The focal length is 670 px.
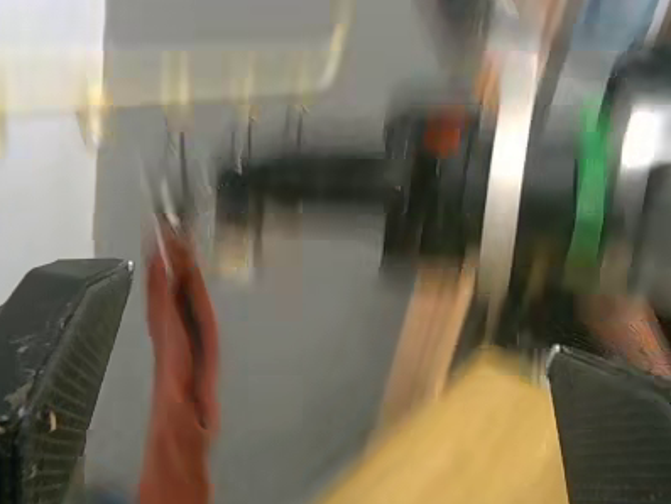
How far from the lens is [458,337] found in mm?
662

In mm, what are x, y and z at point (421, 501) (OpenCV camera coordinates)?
(59, 173, 452)

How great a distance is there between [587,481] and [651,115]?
0.449 ft

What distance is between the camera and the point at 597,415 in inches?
3.78

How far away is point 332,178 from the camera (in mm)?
223

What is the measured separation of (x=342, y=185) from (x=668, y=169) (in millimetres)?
98

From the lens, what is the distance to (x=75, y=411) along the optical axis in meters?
0.07

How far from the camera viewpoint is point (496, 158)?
0.21m

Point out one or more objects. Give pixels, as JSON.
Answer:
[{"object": "hanging socks", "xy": [176, 398]}]

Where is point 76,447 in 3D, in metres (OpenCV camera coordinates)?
(-0.031, 0.023, 0.076)

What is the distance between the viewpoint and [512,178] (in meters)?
0.21

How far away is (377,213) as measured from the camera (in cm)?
22.2

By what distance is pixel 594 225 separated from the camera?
0.20 meters
